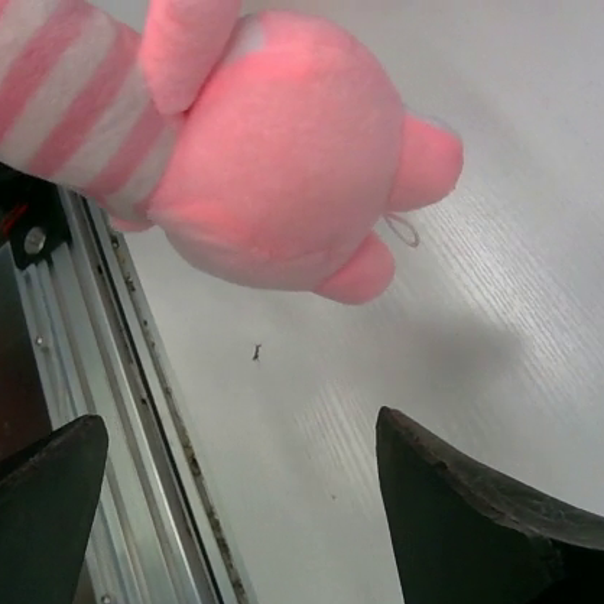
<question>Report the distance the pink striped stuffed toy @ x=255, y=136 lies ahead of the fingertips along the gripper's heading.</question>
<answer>0.086 metres</answer>
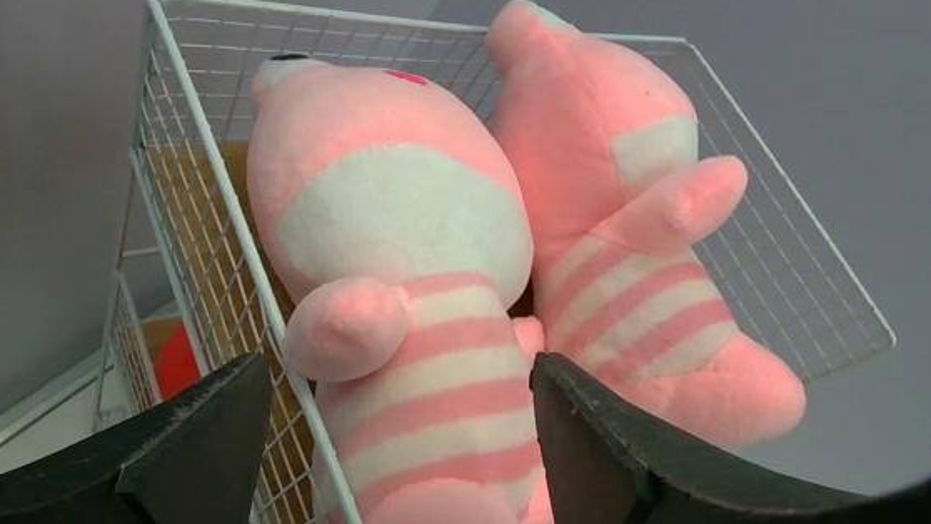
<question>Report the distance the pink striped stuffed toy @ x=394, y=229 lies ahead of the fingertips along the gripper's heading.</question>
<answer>0.048 metres</answer>
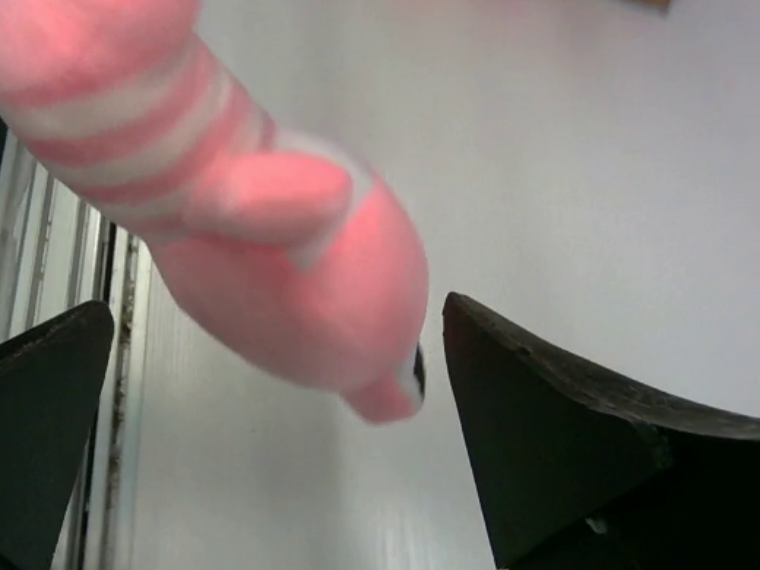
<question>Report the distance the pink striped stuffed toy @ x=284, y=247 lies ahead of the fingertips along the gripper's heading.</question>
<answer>0.015 metres</answer>
